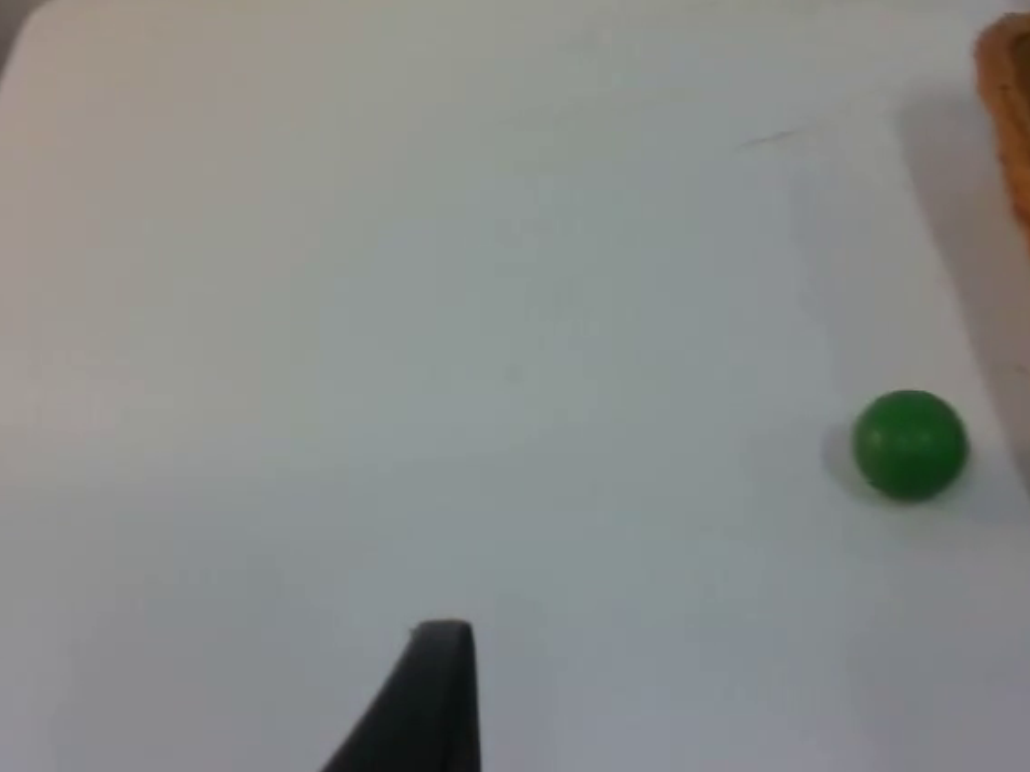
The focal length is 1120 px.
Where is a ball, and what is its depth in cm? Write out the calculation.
Location: (910, 448)
Endpoints: (851, 446), (970, 446)
Apparent span = 970 - 851 = 119 px
Actual span ≈ 4.5 cm
Depth = focal length * actual span / apparent span = 1120 * 4.5 / 119 = 42.4 cm
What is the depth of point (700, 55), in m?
0.678
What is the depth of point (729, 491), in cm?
47.0
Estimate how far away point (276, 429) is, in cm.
50.2
